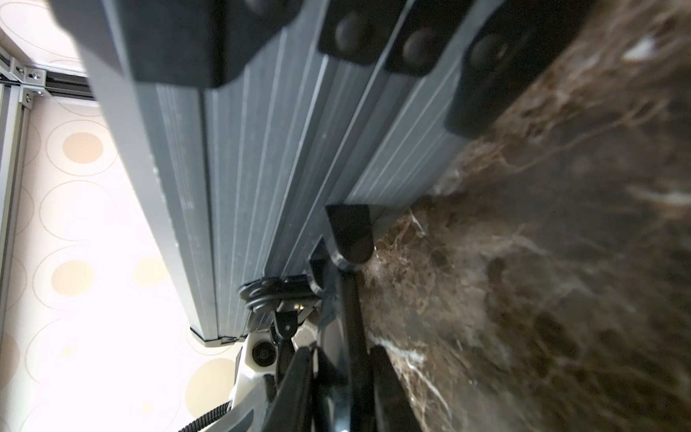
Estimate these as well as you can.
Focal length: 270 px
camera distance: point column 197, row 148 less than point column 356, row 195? yes
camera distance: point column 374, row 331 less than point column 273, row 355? yes
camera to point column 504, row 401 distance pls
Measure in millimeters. 82 mm
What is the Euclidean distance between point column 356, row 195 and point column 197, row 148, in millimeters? 47 mm
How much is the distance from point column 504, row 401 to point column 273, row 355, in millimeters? 203 mm
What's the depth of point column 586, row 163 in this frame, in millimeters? 63 mm
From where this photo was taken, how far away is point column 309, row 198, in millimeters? 82 mm
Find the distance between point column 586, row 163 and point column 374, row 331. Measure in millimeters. 121 mm
